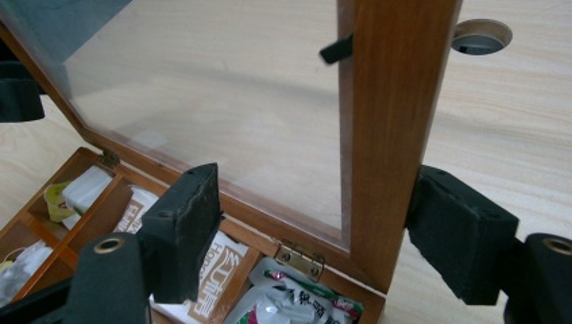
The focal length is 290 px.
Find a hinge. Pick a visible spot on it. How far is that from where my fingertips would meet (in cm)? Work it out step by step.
Where the fingertips would meet: at (308, 178), depth: about 11.2 cm
Hinge: at (294, 257), depth: about 14.6 cm
Forward = object depth - fingertip depth = 14.6 - 11.2 = 3.4 cm
Right of the fingertips: about -0.4 cm
Down from the fingertips: about 4.1 cm
Total distance = sqrt(forward^2 + right^2 + down^2) = sqrt(3.4^2 + (-0.4)^2 + 4.1^2) = 5.3 cm
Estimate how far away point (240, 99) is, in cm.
8.7
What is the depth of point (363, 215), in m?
0.086
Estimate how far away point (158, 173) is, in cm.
19.8
